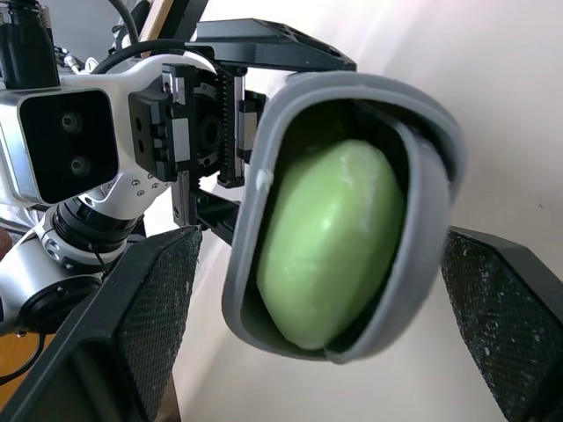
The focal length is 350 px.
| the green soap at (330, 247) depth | 59 mm |
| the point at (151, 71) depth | 166 mm |
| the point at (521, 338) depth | 63 mm |
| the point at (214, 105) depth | 156 mm |
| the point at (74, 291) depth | 281 mm |
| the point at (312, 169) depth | 66 mm |
